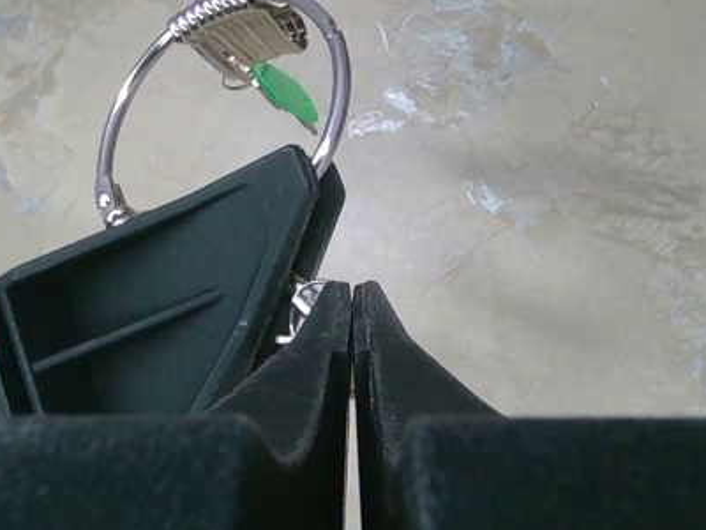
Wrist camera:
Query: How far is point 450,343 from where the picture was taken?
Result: 37 cm
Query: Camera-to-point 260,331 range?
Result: 16 cm
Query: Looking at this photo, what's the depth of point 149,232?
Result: 17 cm
